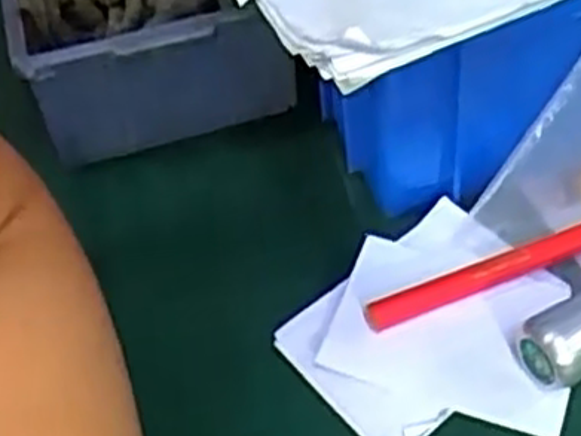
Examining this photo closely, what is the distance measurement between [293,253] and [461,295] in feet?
0.20

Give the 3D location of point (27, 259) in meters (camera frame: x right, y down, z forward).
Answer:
(-0.063, 0.010, 0.246)

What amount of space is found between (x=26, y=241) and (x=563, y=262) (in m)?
0.16

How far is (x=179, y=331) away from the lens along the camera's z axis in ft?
1.05

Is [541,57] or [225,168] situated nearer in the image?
[541,57]

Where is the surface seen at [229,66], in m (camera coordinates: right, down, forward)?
(-0.021, -0.052, 0.342)

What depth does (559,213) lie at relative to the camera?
0.32 m

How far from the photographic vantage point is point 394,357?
293 millimetres

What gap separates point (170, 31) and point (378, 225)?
0.09m

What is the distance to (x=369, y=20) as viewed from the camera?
259 mm

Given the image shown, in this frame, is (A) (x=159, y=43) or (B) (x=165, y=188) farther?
(B) (x=165, y=188)

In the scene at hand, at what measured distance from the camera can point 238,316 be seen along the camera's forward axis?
319 mm

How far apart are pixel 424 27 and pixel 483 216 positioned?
0.08m

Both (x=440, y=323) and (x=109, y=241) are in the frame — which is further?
(x=109, y=241)

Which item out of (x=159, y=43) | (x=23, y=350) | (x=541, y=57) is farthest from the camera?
(x=159, y=43)

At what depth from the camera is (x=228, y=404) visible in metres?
0.30

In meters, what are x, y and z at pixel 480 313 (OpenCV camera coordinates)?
(0.058, 0.029, 0.299)

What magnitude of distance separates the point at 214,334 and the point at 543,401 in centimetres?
10.4

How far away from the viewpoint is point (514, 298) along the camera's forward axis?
30.2 centimetres

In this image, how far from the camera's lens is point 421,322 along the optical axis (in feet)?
0.98

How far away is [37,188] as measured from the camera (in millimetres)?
264

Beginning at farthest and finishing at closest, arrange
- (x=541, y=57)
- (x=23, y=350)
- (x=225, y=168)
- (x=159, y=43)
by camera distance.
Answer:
(x=225, y=168) → (x=159, y=43) → (x=541, y=57) → (x=23, y=350)
